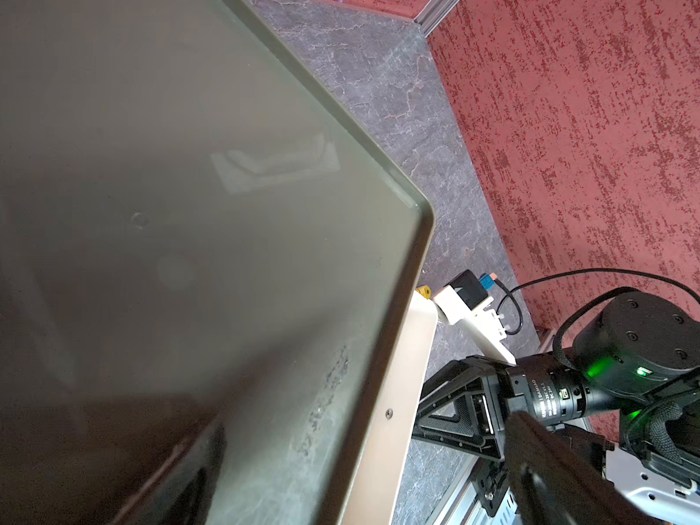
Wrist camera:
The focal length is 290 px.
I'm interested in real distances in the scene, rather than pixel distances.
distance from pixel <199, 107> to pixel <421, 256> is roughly 121 millimetres
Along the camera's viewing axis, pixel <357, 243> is 149 millimetres out.
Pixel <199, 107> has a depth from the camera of 119 millimetres.
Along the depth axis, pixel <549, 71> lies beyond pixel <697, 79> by 124 millimetres.
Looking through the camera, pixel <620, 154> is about 498 millimetres away.
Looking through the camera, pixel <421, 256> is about 162 millimetres away.
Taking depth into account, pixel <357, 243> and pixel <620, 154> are 613 millimetres apart.
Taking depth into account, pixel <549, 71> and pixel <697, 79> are 204 millimetres apart.
